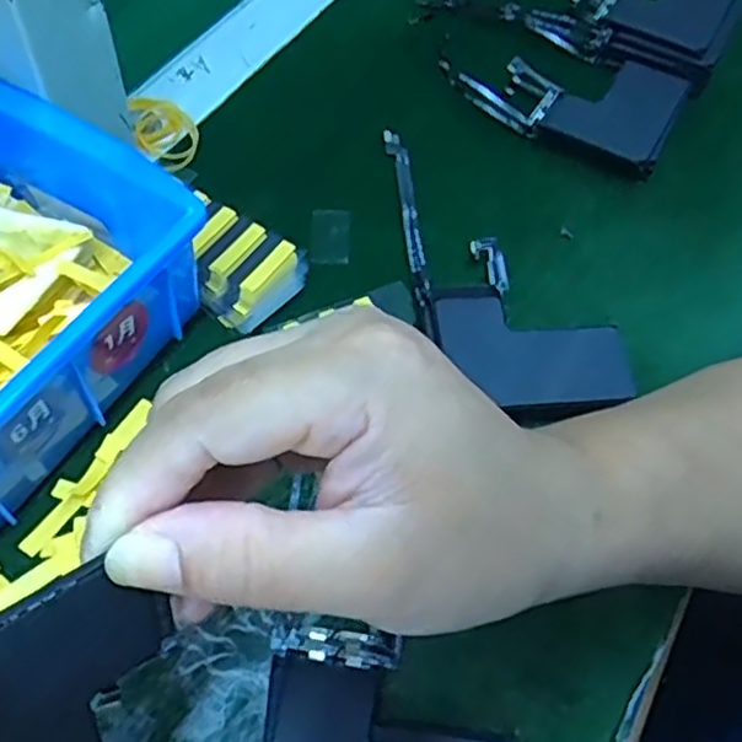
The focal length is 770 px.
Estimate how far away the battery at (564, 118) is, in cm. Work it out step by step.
Edges: (438, 60), (665, 141)
Physical span ≈ 12.9 cm
Span in the image = sqrt((665 - 438)^2 + (141 - 60)^2) = 241 px
Depth = focal length * physical span / span in the image = 770 * 12.9 / 241 = 41.2 cm
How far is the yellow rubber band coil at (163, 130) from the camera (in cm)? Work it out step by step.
Edges: (127, 101), (195, 154)
Physical span ≈ 4.3 cm
Span in the image = sqrt((195 - 127)^2 + (154 - 101)^2) = 86 px
Depth = focal length * physical span / span in the image = 770 * 4.3 / 86 = 38.5 cm
